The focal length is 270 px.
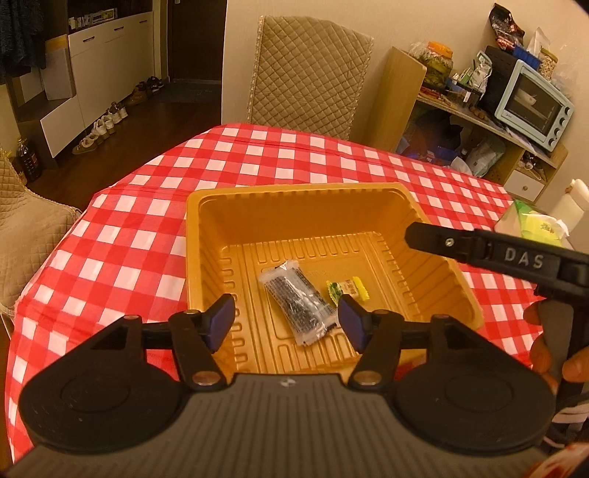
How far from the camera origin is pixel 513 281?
0.341 metres

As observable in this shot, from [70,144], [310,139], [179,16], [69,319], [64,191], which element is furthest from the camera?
[179,16]

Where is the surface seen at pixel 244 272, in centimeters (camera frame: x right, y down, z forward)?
(-4.7, 4.4, 29.8)

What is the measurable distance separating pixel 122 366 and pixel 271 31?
105.1cm

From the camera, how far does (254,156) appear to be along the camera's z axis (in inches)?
17.51

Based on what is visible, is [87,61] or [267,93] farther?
[87,61]

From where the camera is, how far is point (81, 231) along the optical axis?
0.963 feet

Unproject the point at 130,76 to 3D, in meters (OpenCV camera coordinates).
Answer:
(-1.476, -1.463, 1.953)

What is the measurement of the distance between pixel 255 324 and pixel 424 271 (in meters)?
0.200

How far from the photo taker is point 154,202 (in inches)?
13.52

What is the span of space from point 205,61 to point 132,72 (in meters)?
0.793

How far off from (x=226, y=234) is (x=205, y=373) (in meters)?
0.254

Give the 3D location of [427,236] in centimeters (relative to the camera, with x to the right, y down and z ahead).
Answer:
(10.0, 0.3, 18.0)

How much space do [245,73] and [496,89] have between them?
1115 millimetres

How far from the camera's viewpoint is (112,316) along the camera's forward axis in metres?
0.233

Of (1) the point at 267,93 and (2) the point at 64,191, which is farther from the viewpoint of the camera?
(2) the point at 64,191

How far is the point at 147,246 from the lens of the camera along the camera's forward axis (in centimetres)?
29.9

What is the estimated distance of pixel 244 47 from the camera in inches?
39.56

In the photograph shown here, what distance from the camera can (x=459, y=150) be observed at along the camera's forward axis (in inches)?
44.81

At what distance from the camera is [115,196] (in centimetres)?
34.1

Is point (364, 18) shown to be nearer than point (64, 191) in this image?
Yes

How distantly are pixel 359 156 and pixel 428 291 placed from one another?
11.70 inches

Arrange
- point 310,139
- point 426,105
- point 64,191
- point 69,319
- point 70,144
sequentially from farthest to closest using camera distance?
point 70,144
point 64,191
point 426,105
point 310,139
point 69,319
